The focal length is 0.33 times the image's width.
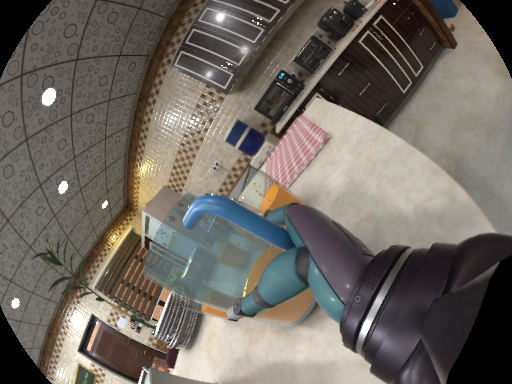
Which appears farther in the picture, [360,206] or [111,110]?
[111,110]

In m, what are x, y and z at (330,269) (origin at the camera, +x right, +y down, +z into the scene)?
(0.036, 0.037, 0.069)

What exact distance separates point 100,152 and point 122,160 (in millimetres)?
771

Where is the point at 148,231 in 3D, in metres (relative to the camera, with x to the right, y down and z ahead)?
(-2.087, 0.767, 2.758)

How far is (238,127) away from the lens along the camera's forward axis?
69.88 inches

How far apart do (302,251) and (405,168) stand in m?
0.17

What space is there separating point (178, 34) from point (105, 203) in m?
3.20

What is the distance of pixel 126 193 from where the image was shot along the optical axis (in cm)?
313.2

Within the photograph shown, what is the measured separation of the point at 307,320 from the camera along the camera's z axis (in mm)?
156

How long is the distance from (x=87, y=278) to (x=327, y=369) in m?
4.09

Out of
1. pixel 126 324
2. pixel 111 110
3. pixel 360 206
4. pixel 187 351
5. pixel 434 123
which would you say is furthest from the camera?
pixel 126 324

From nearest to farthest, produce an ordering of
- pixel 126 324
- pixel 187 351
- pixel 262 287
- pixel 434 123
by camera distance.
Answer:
pixel 262 287 < pixel 187 351 < pixel 434 123 < pixel 126 324

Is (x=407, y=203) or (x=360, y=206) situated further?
(x=360, y=206)

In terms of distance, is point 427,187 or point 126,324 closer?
point 427,187

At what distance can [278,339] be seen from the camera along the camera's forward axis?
0.553ft

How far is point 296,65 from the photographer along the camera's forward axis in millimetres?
1314

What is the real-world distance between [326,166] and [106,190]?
11.734ft

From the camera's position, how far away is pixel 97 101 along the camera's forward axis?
3.823 feet

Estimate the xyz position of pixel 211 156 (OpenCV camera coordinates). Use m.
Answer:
(-0.652, -0.520, 2.378)

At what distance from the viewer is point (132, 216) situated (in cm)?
334.4

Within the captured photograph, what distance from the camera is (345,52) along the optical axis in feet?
3.09

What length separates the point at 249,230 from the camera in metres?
0.11

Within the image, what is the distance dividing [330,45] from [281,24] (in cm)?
62.3
